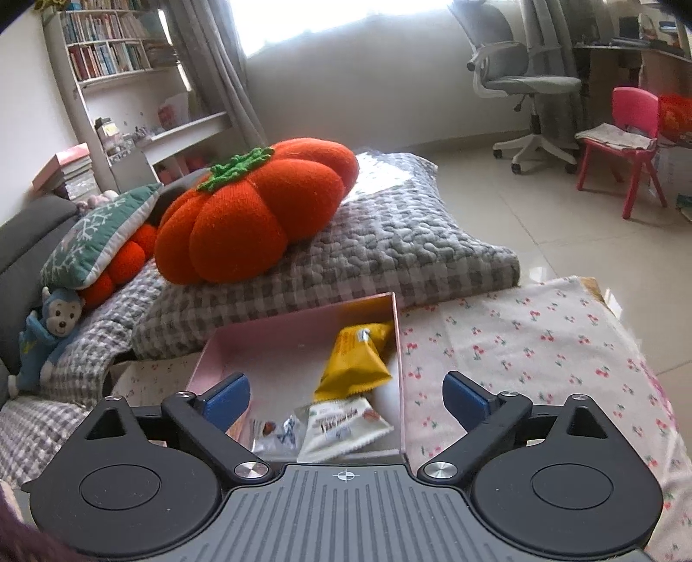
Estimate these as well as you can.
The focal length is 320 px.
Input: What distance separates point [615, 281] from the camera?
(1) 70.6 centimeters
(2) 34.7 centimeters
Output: 1
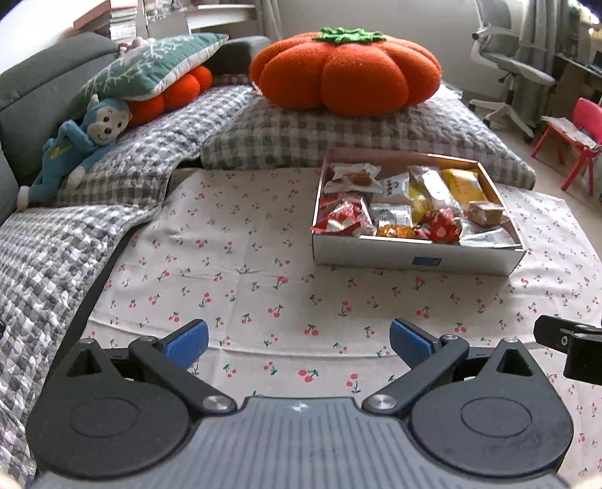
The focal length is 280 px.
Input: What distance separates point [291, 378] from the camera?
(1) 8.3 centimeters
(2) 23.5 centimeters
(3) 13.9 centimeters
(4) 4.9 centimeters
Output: 2
